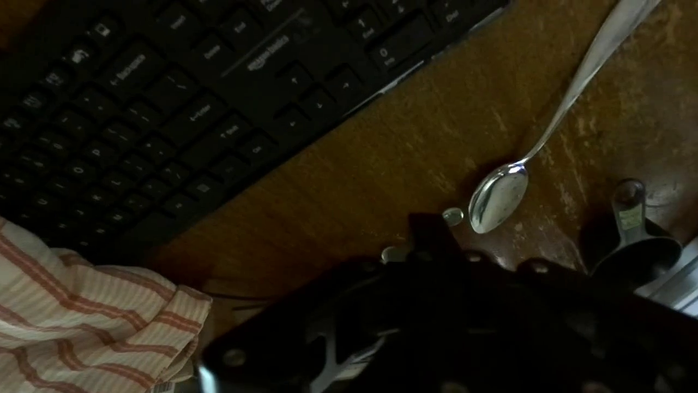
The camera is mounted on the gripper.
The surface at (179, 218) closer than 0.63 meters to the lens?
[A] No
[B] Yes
[B]
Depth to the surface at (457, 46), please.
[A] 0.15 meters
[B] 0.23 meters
[B]
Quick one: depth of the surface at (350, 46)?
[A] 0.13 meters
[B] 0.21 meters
[B]
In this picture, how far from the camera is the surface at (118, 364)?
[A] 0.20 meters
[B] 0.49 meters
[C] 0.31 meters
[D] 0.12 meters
[C]
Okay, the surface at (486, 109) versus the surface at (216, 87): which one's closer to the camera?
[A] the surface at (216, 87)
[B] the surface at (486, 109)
[A]
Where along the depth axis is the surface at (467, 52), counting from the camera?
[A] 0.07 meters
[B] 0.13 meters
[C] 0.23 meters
[C]
